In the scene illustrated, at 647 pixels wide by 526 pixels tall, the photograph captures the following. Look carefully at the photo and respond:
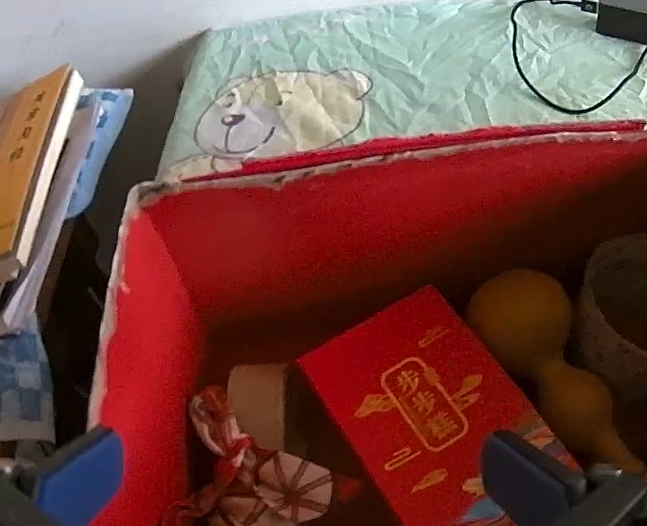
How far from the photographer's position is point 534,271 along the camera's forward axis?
10.75 inches

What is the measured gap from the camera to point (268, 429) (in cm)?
25.3

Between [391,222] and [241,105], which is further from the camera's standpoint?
[241,105]

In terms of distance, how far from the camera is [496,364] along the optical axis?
0.250 metres

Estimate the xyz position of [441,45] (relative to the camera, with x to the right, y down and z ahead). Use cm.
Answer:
(10.9, -20.2, 50.3)

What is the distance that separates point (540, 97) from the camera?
435 mm

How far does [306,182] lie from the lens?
235 mm

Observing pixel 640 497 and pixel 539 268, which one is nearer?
pixel 640 497

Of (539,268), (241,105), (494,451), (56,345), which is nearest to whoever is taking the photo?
(494,451)

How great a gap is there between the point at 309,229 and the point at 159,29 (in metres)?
0.437

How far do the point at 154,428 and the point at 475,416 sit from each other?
0.135 meters

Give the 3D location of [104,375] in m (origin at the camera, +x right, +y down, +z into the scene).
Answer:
(-0.073, 0.037, 0.182)

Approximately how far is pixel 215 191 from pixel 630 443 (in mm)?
222

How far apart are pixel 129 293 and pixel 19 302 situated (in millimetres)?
211

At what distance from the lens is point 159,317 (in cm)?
24.2

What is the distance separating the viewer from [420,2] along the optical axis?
56.0 centimetres

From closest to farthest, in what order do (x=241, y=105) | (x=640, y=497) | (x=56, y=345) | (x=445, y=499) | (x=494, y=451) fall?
1. (x=640, y=497)
2. (x=494, y=451)
3. (x=445, y=499)
4. (x=56, y=345)
5. (x=241, y=105)

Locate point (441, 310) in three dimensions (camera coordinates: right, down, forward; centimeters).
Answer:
(5.6, 2.2, 27.1)

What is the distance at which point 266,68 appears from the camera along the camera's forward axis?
0.513 metres

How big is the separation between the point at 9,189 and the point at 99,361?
0.941 feet

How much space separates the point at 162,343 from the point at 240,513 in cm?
8.2

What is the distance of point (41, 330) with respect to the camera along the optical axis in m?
0.382

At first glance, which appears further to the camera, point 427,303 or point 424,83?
point 424,83
